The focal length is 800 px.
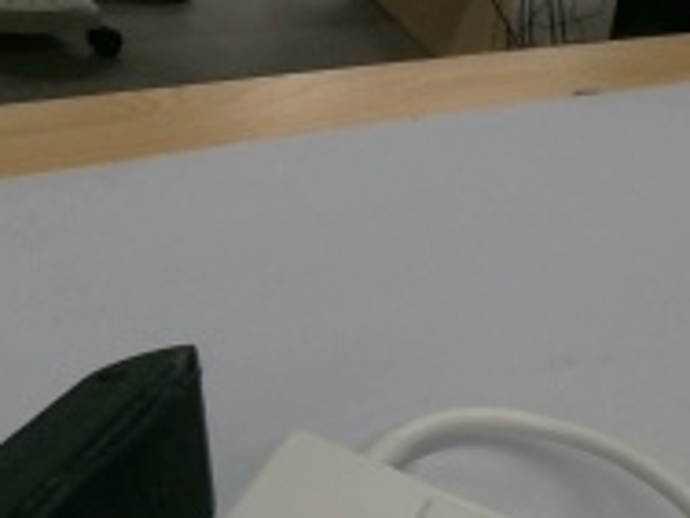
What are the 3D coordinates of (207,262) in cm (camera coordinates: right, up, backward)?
(-5.0, -0.2, -31.2)

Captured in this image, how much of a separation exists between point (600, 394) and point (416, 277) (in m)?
0.09

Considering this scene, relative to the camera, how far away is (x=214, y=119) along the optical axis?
1.407 feet

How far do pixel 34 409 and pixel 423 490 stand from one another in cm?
12.3

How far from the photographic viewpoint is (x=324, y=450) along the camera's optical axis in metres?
0.21

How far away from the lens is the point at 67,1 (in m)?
1.68

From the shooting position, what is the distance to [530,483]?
0.775ft

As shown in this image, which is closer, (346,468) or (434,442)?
(346,468)

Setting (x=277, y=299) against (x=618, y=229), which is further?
(x=618, y=229)

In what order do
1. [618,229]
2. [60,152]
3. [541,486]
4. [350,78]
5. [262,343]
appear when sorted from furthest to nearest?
[350,78], [60,152], [618,229], [262,343], [541,486]

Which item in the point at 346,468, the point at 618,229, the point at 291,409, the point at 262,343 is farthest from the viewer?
the point at 618,229

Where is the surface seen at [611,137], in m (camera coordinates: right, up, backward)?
(0.140, 0.064, -0.411)

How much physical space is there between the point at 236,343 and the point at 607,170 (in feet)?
0.69

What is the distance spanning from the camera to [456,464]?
9.50 inches

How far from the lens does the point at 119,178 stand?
0.35 meters

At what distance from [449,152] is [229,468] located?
205 mm

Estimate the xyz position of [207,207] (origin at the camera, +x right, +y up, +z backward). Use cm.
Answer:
(-5.4, 2.0, -33.9)

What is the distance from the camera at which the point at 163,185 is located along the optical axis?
34.9 cm

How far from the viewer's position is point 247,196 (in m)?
0.35

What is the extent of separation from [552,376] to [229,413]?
0.11m

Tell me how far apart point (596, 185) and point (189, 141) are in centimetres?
19.8

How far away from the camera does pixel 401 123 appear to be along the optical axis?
1.330 ft

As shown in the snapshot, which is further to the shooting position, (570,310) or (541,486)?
(570,310)
